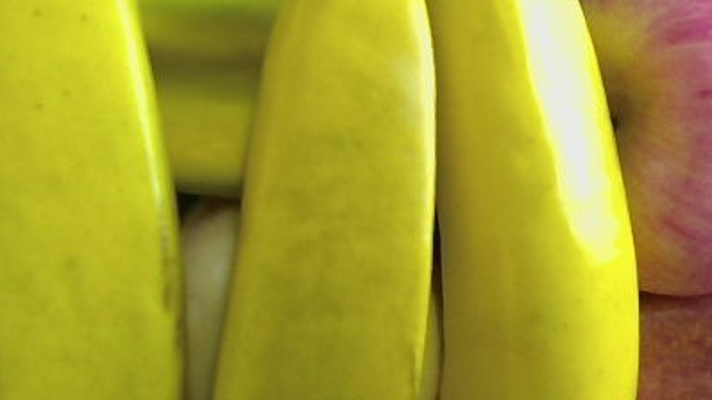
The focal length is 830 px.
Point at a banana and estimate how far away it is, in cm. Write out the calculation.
Pixel: (326, 313)
Opposite edges: (243, 209), (432, 236)
Size in pixels = √((432 - 243)² + (236 - 209)²) = 191 px
True size ≈ 3.6 cm
Depth = focal length × true size / size in pixels = 830 × 3.6 / 191 = 15.6 cm
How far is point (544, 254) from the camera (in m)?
0.166
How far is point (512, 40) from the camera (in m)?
0.176
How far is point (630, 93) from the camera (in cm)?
19.8
